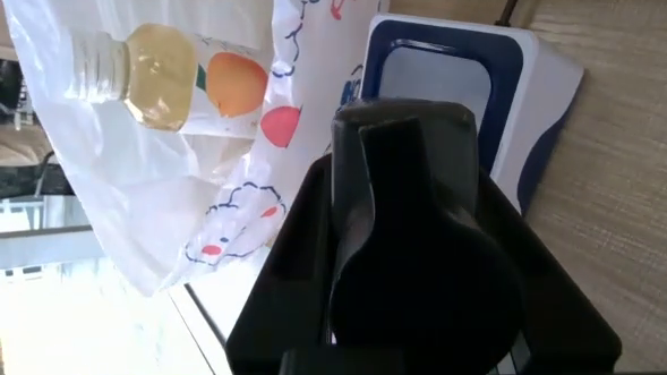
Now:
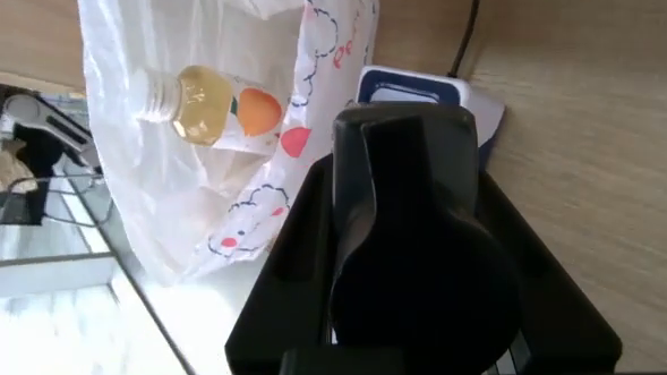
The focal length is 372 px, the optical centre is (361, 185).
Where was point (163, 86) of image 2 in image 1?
[97, 53]
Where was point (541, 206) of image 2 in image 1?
[637, 222]
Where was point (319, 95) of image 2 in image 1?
[310, 60]
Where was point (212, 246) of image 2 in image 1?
[190, 255]
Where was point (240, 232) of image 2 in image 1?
[223, 239]
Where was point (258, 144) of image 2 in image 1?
[242, 126]
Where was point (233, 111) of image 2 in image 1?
[201, 85]
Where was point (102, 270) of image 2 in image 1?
hidden
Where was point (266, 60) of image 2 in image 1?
[258, 15]
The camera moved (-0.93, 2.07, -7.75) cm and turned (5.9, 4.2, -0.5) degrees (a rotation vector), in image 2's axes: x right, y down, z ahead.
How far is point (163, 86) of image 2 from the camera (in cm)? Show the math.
Same point in image 1: (97, 53)
Lens distortion: small
Corrected for the turn = (97, 53) rotated by (-5.9, -4.2, 0.5) degrees = (64, 86)
Disparity in x = 64 - 163 = -99 px
Pixels from centre = 64 - 361 = -297 px
Depth = (focal length * move right - pixels from centre * move ahead) / disparity = (372 * (-0.93) - (-297) * (-7.75)) / (-99) = (-345.96 - 2301.75) / (-99) = -2647.71 / (-99) = 26.7 cm
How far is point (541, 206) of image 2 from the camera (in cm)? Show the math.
Same point in image 1: (637, 222)
Lens distortion: small
Corrected for the turn = (637, 222) rotated by (-5.9, -4.2, 0.5) degrees = (600, 261)
Disparity in x = 600 - 541 = 59 px
Pixels from centre = 600 - 361 = 239 px
Depth = (focal length * move right - pixels from centre * move ahead) / disparity = (372 * (-0.93) - 239 * (-7.75)) / 59 = (-345.96 - (-1852.25)) / 59 = 1506.29 / 59 = 25.5 cm
